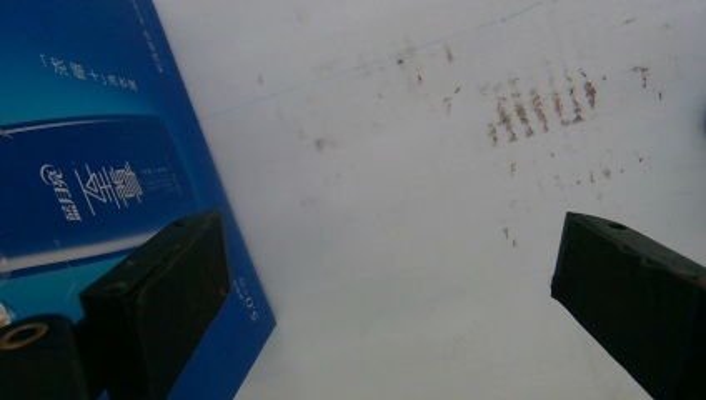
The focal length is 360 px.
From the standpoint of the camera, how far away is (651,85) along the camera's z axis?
230mm

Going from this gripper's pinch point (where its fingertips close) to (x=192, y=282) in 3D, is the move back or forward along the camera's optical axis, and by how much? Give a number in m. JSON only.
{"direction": "back", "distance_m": 0.035}

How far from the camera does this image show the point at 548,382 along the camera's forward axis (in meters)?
0.27

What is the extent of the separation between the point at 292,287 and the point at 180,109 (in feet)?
0.47

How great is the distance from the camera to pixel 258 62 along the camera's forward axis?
0.792ft

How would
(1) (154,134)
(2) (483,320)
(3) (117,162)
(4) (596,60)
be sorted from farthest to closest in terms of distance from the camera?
(2) (483,320), (4) (596,60), (1) (154,134), (3) (117,162)

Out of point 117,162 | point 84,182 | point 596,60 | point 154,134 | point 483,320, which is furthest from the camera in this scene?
point 483,320

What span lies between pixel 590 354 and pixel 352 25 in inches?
11.41

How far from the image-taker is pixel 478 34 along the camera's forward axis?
231 millimetres

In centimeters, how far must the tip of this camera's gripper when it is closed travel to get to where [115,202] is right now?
11.7

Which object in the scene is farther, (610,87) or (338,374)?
(338,374)

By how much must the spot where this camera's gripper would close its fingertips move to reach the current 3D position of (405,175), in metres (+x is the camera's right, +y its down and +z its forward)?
(0.026, -0.023, 0.137)

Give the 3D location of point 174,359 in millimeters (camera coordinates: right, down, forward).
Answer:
(-35, 32, 71)

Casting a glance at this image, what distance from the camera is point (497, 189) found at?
247mm

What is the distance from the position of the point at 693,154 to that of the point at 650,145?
1.10 inches

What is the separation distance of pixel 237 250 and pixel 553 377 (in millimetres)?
253

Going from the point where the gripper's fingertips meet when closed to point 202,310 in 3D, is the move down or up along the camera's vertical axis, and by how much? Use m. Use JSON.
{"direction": "down", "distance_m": 0.019}

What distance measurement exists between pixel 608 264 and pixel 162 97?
0.748ft

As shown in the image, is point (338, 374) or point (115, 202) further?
point (338, 374)

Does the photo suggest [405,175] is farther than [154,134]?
Yes

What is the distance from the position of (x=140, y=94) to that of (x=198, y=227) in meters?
0.15

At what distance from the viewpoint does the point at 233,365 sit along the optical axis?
0.662 ft

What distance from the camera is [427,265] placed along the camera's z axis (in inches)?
10.22

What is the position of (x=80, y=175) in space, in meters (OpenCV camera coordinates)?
(-0.105, -0.009, 0.138)

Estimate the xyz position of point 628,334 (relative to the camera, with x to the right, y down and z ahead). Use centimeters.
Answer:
(5.6, 2.7, 7.2)

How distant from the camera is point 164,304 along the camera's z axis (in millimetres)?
67

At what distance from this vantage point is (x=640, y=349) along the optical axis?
2.73 inches
